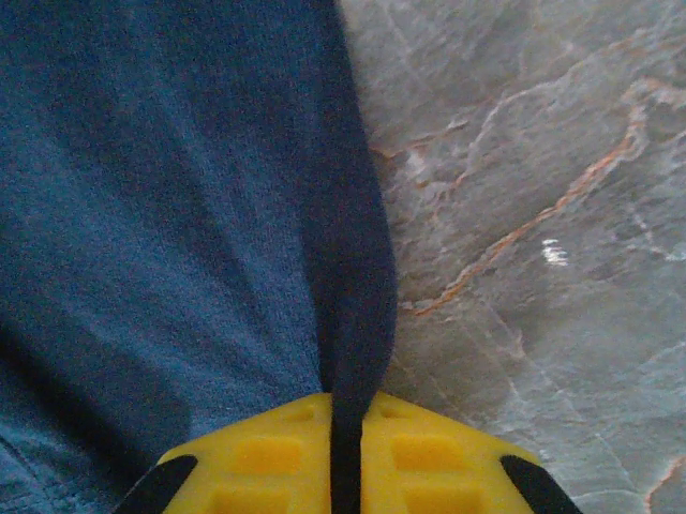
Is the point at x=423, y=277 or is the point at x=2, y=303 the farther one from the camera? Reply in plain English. Given the point at x=423, y=277 and the point at x=2, y=303, the farther one from the lens is the point at x=2, y=303.
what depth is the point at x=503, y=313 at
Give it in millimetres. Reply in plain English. From where the picture was taken, the point at x=503, y=313 is about 77 millimeters away.
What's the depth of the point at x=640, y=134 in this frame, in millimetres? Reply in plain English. Along the camera's viewing axis, the point at x=640, y=134 is 63 millimeters out.
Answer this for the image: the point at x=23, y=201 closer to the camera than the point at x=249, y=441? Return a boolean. False
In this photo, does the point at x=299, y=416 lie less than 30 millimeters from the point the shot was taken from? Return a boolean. False
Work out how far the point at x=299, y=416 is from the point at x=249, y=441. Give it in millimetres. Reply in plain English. The Euclidean distance from the point at x=299, y=416 to the point at x=249, y=441 measures 11 millimeters.
